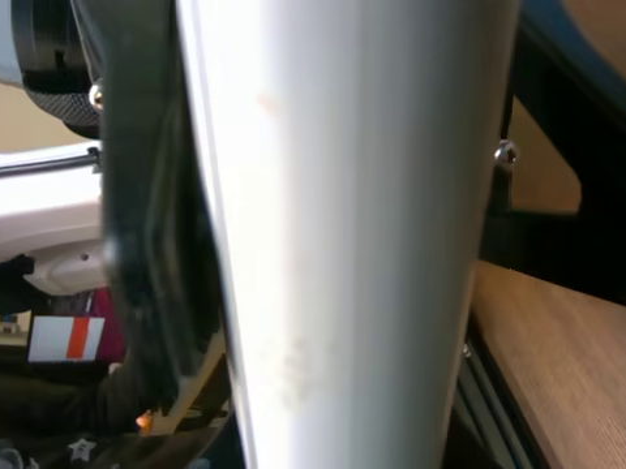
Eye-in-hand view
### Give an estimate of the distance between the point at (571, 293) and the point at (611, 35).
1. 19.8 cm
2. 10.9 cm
1. 19.8 cm

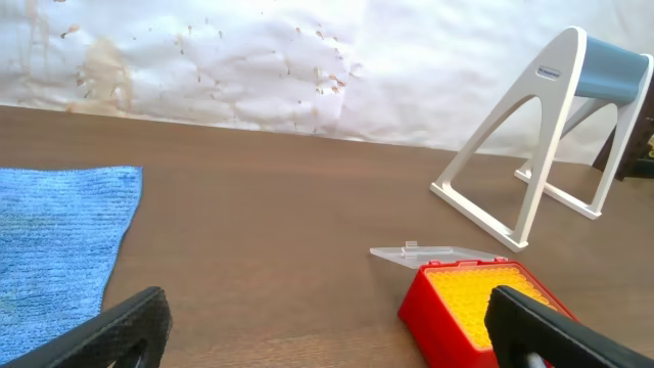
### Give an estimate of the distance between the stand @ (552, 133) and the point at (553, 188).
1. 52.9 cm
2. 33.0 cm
2. 33.0 cm

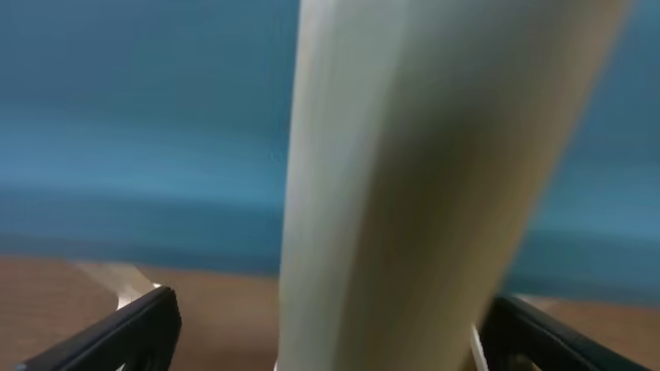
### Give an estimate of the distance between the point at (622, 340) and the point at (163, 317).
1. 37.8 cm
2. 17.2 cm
1. 37.8 cm

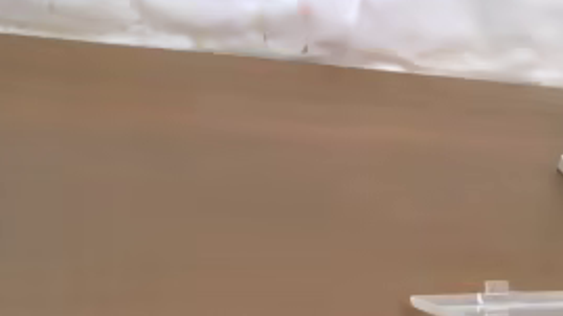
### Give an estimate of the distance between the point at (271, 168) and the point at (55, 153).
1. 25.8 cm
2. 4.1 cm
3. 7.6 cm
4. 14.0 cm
4. 14.0 cm

